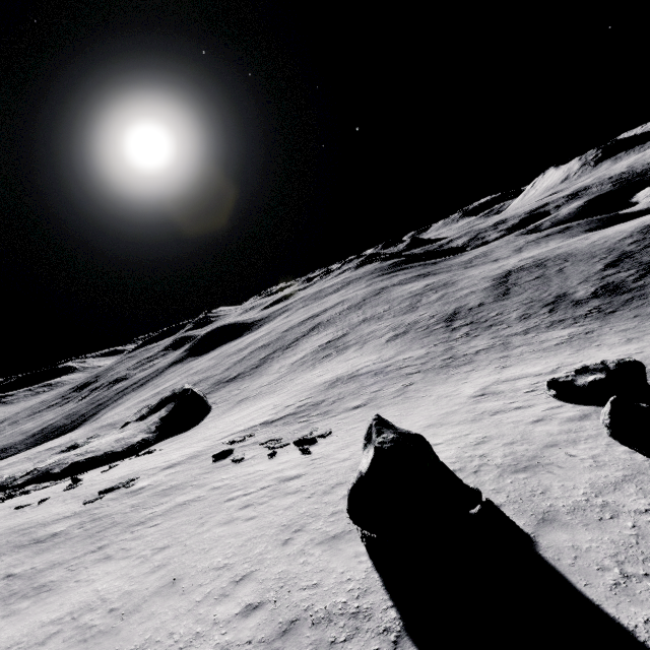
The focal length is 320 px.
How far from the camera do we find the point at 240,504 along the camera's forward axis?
11.9m

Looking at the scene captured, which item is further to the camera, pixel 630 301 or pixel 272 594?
pixel 630 301

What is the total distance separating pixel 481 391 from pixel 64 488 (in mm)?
29450

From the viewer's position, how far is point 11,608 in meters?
9.41

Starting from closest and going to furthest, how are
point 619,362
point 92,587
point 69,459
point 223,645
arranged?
1. point 223,645
2. point 92,587
3. point 619,362
4. point 69,459

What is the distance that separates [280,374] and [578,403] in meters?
44.6

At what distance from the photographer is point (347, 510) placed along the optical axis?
780 cm

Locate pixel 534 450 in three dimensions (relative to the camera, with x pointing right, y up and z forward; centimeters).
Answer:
(676, -404, 1047)

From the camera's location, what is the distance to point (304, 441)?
17.6m

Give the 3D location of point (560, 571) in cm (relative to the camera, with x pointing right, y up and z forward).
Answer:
(425, -445, 587)

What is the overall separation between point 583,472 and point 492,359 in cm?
1783

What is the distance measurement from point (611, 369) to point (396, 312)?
4520 cm

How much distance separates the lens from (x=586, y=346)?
22875 mm

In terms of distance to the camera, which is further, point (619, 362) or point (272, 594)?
point (619, 362)

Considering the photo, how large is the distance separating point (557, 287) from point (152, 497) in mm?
44760

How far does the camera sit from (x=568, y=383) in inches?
567

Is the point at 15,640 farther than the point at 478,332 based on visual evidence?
No

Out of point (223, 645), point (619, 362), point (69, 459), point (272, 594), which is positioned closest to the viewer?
point (223, 645)

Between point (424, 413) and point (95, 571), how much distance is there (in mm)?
14768

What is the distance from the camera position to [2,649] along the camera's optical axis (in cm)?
781

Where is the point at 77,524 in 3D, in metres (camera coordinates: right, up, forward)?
(-11.17, -9.01, 14.68)

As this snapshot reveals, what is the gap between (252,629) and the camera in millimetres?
6375

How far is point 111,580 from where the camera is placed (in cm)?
936
